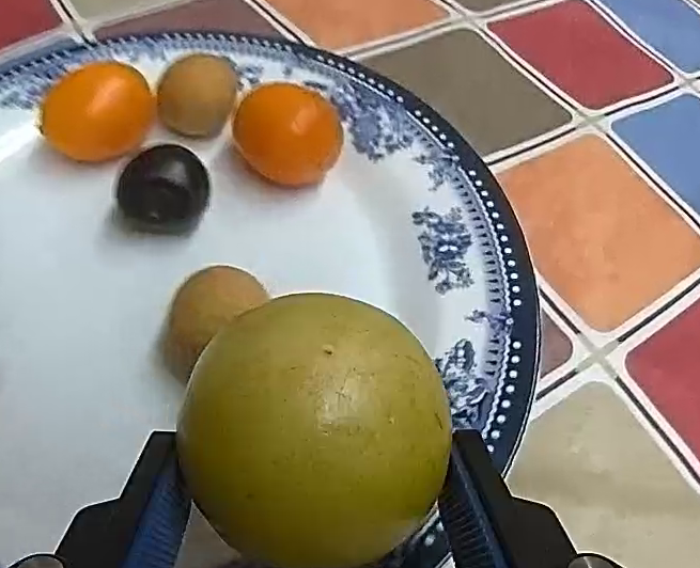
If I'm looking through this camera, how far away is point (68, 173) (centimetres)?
19.8 centimetres

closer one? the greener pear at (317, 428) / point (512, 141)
The greener pear at (317, 428)

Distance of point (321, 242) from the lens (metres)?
0.190 metres

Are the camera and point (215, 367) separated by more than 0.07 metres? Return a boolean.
True

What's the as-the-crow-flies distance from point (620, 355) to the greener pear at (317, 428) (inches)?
4.6 inches

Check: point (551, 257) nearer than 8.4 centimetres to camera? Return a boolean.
False

